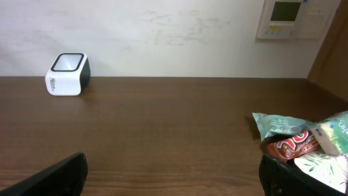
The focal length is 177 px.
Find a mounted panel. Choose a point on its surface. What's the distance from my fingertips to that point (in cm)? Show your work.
Where the fingertips would meet: pixel (171, 162), depth: about 9.5 cm
Mounted panel: pixel (286, 19), depth: about 54.9 cm
Forward = object depth - fingertip depth = 54.9 - 9.5 = 45.4 cm
Right of the fingertips: about 36.0 cm
Down from the fingertips: about -28.0 cm
Straight-line distance = sqrt(forward^2 + right^2 + down^2) = sqrt(45.4^2 + 36.0^2 + (-28.0)^2) = 64.4 cm
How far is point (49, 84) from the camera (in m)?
0.470
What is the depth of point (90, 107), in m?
0.444
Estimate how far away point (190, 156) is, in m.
0.317
